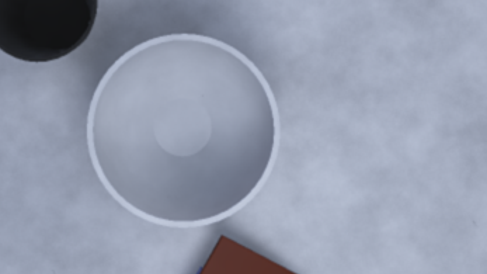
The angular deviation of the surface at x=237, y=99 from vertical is 42 deg.
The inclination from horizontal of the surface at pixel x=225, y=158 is 40 deg.
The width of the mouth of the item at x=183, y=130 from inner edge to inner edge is 141 mm.
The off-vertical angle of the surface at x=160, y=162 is 56 deg.
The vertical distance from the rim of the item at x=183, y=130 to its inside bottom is 76 mm.
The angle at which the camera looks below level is 84 deg.
